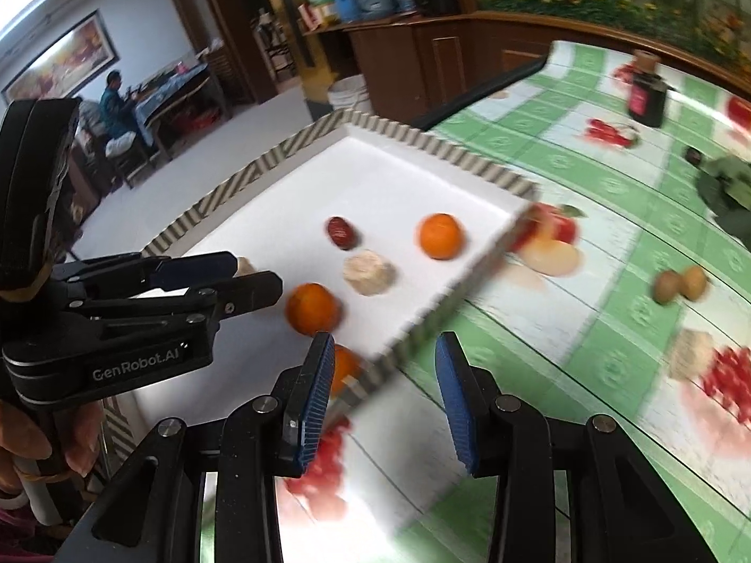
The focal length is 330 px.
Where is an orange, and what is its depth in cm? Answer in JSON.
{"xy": [440, 235], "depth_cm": 20.7}
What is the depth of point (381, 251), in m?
0.234
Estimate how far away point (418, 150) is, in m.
0.273
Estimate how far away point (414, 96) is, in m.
1.391
